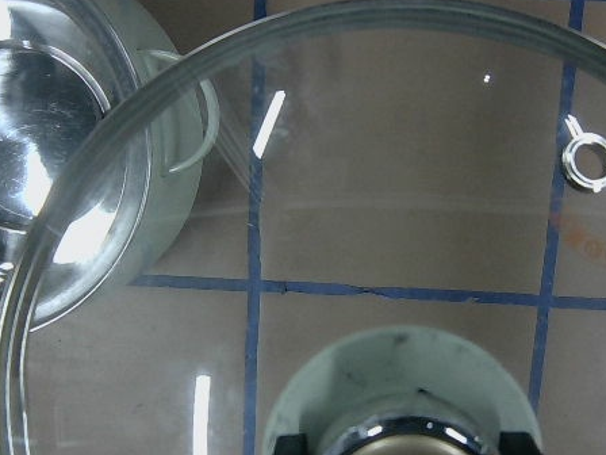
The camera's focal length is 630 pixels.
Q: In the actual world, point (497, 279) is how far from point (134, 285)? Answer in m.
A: 0.294 m.
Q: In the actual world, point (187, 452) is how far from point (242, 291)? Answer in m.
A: 0.151 m.
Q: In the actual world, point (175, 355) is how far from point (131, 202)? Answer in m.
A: 0.196 m.
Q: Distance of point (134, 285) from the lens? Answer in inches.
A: 20.6 in.
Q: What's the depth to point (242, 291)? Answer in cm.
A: 51.7 cm.
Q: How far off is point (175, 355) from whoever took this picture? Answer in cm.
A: 53.0 cm.
